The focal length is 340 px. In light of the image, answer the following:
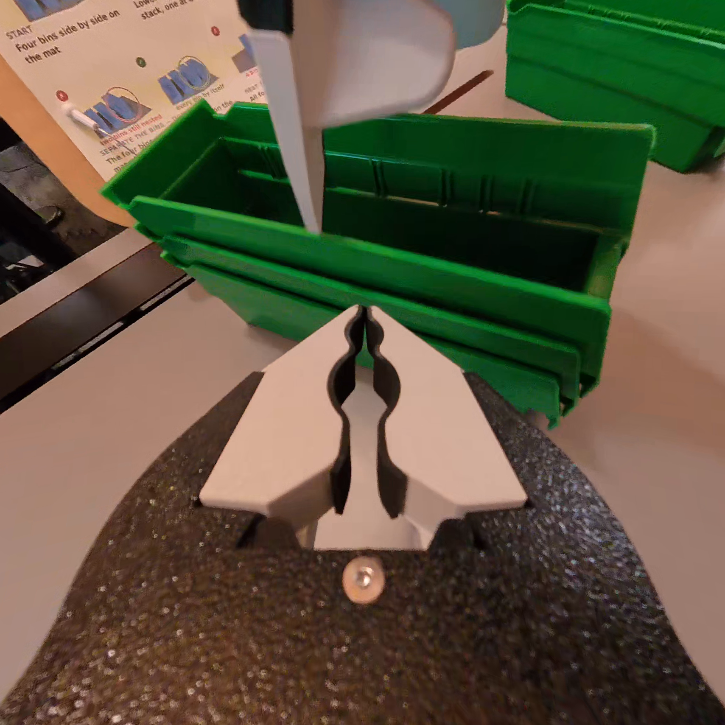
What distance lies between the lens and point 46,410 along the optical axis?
1.098 ft

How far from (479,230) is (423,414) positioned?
0.559 feet

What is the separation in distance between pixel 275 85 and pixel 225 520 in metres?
0.121

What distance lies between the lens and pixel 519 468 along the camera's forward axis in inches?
2.82

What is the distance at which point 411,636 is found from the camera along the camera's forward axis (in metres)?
0.046

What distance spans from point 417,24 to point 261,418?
115 mm

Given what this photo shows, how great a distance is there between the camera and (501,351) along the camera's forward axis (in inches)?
6.12

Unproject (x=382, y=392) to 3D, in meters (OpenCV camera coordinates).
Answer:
(0.007, 0.009, 0.111)

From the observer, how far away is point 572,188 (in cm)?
16.9

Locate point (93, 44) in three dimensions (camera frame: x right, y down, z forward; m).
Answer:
(-0.200, -0.239, 0.246)

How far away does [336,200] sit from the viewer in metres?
0.247

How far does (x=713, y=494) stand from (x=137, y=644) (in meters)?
0.296

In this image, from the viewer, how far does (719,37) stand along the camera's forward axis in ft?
1.046

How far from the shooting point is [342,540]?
23.5 cm

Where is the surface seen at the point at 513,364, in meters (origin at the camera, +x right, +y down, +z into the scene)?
(0.071, 0.000, 0.159)

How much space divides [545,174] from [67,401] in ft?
1.424

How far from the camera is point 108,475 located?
28.9cm

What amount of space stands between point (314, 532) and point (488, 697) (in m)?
0.208
